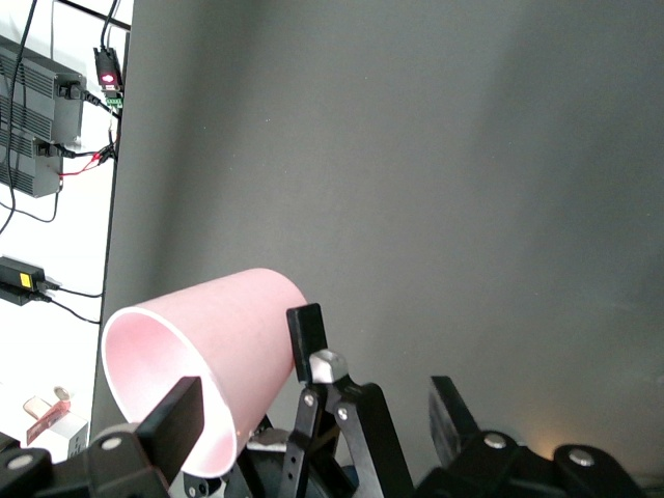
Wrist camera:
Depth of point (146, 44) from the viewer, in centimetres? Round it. Close to 60 centimetres.
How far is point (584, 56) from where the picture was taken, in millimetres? The depth is 489 millimetres.
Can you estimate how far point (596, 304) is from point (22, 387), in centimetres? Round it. Best guess: 128 centimetres.
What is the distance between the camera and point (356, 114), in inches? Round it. 23 inches.
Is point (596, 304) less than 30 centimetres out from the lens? no
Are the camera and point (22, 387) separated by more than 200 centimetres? no
